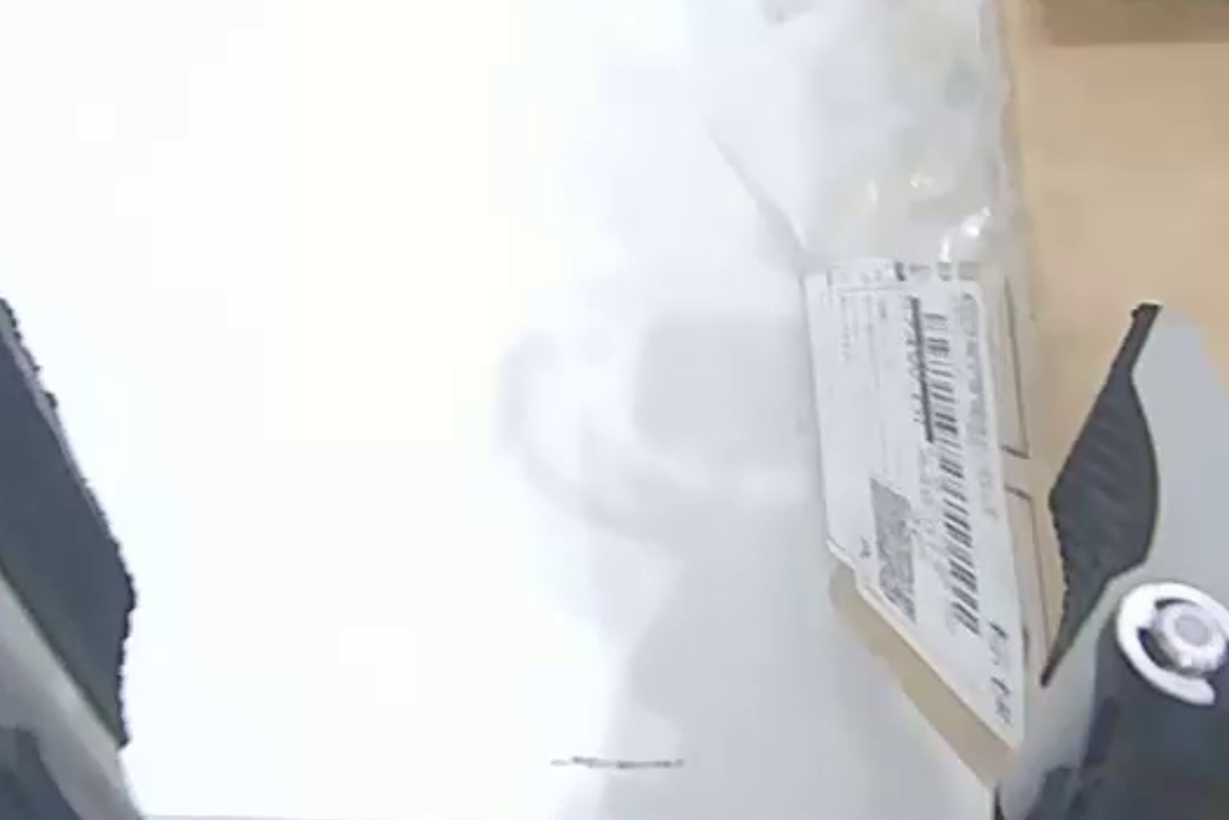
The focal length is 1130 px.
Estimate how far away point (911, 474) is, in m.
0.217
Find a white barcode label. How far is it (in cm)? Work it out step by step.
Location: (918, 523)
Edge pixels: (888, 263), (938, 674)
Span in pixels = sqrt((938 - 888)^2 + (674 - 263)^2) = 414 px
True span ≈ 7.8 cm
Distance from the camera = focal length * true span / span in pixels = 1130 * 7.8 / 414 = 21.3 cm
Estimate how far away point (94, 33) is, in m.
0.318
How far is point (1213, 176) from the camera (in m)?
0.154
